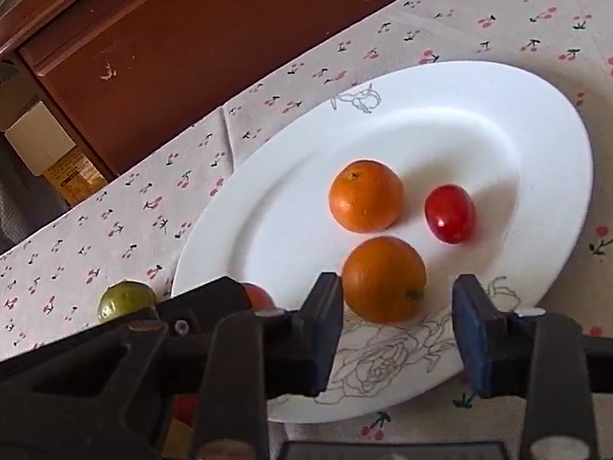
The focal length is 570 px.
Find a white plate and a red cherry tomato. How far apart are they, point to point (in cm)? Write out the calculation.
White plate: at (486, 127), depth: about 26.3 cm
Red cherry tomato: at (447, 207), depth: about 21.4 cm
Difference in the image plane: about 3.9 cm
Depth difference = 26.3 - 21.4 = 4.9 cm
Distance = sqrt(difference in the image plane^2 + depth difference^2) = sqrt(3.9^2 + 4.9^2) = 6.3 cm
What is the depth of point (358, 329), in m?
0.209
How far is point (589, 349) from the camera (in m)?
0.088
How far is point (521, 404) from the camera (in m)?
0.160
